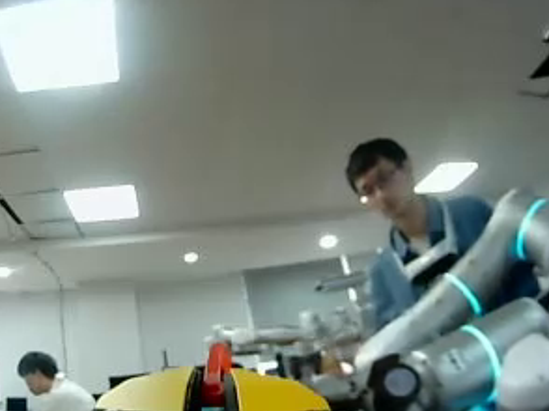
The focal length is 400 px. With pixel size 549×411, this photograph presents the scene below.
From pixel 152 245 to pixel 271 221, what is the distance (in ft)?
4.357

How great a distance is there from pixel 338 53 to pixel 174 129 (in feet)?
3.838

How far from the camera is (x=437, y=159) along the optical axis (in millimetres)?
3933

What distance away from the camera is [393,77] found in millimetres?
2534

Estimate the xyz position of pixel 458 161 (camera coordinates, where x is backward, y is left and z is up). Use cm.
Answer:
(-405.0, -205.8, 47.1)

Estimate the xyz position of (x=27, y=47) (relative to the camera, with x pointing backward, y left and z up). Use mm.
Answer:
(-1484, 1137, 752)

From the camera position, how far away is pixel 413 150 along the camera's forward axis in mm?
3622

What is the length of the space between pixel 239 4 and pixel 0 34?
1.152m

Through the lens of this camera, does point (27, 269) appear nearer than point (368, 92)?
No

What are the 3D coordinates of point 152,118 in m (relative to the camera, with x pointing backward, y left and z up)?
(-2.362, 0.760, 0.549)

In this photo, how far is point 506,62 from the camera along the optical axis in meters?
2.580

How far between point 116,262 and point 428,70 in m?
3.693

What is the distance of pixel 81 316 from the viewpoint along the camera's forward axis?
4.493 m

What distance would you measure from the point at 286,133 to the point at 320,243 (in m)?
2.434

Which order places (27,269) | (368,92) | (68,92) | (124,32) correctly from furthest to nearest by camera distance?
(27,269)
(368,92)
(68,92)
(124,32)

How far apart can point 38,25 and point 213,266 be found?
3.841 meters

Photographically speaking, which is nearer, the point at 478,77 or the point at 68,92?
the point at 68,92

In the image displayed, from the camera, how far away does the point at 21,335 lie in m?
4.233

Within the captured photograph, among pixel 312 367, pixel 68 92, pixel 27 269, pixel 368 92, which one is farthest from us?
pixel 312 367

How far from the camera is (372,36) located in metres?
2.141

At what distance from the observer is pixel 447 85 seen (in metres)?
2.731

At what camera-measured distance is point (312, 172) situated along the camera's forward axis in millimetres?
3581

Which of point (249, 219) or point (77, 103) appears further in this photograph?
point (249, 219)
